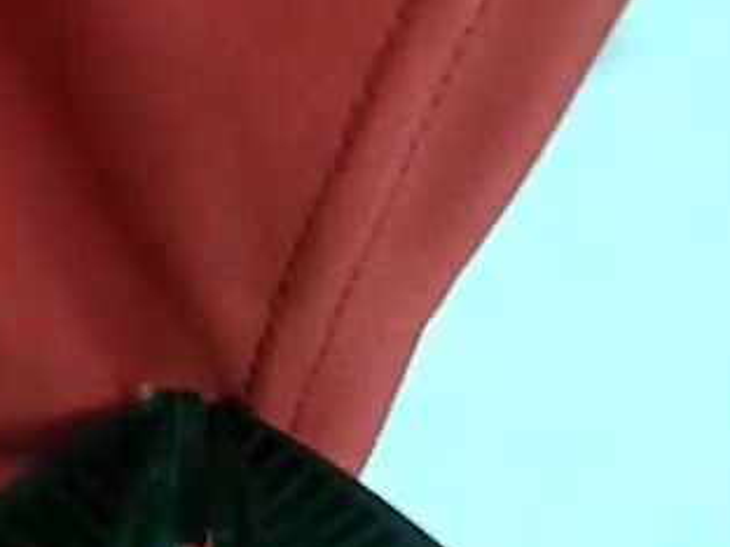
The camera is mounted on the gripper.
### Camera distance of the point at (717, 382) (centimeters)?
About 14.5 centimeters.

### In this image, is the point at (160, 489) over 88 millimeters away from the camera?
Yes.

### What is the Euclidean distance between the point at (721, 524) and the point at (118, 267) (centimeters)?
About 8.9 centimeters.

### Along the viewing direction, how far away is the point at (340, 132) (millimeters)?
About 124 millimeters.

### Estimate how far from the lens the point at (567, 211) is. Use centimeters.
About 13.8 centimeters.

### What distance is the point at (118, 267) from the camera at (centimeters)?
About 12.6 centimeters.

